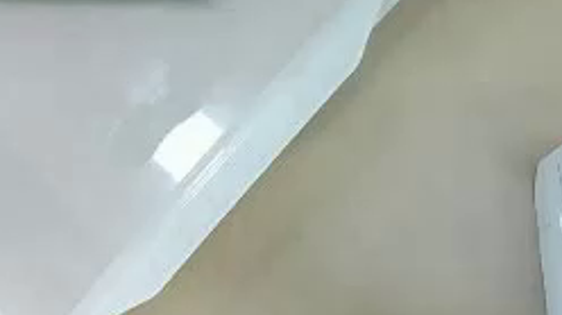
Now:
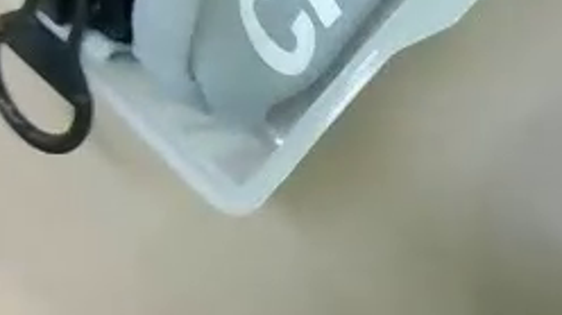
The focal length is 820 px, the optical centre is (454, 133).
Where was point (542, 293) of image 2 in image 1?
out of view
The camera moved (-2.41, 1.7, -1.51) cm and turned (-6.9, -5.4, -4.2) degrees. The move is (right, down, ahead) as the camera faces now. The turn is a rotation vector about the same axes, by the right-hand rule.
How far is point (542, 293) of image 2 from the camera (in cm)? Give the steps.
Same point in image 1: out of view, so can't triangulate
Estimated depth ≈ 27.4 cm
